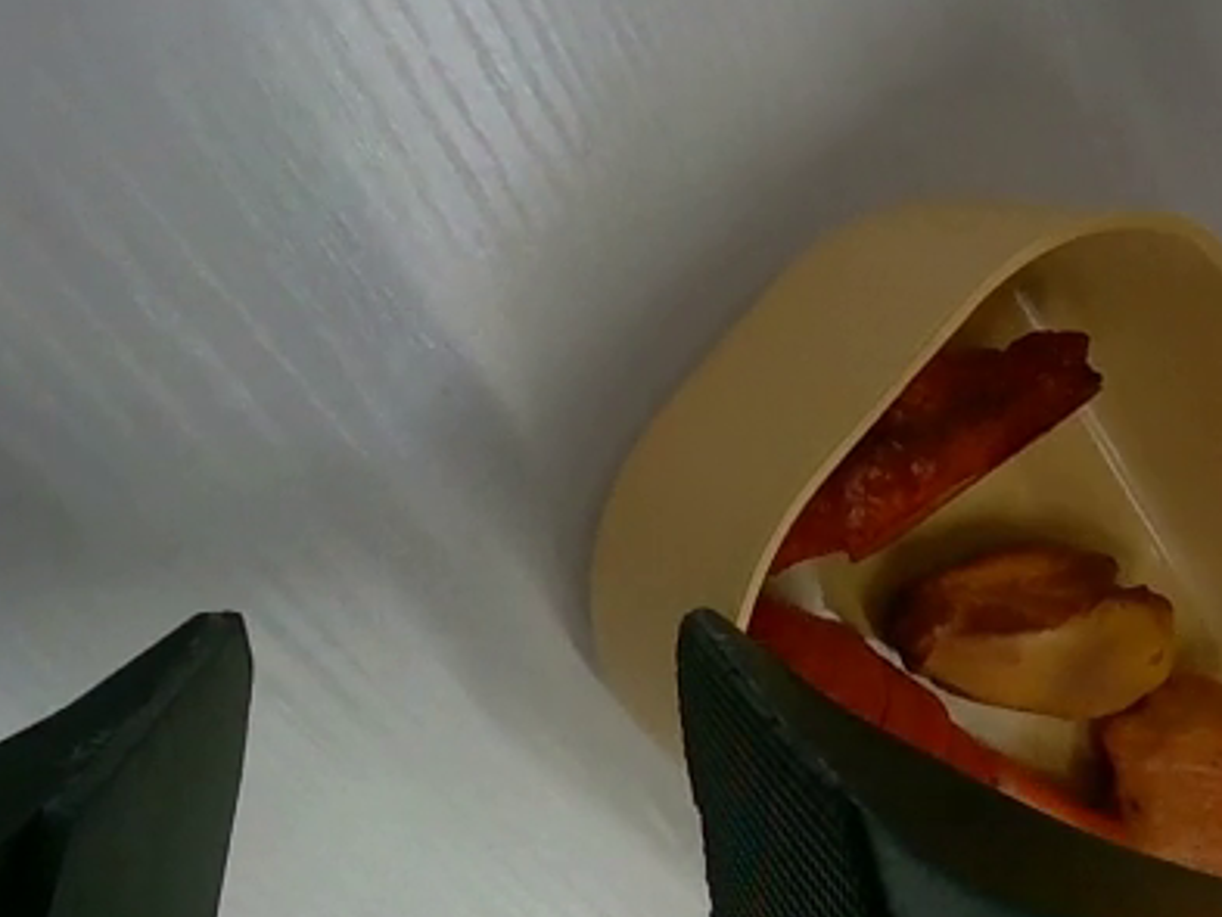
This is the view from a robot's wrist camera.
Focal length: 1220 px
is the food at pixel (1033, 626) thinner than 0.04 m across
(Y/N)

Y

Along the viewing direction, how far away is the food at pixel (1033, 626)?

0.200 m

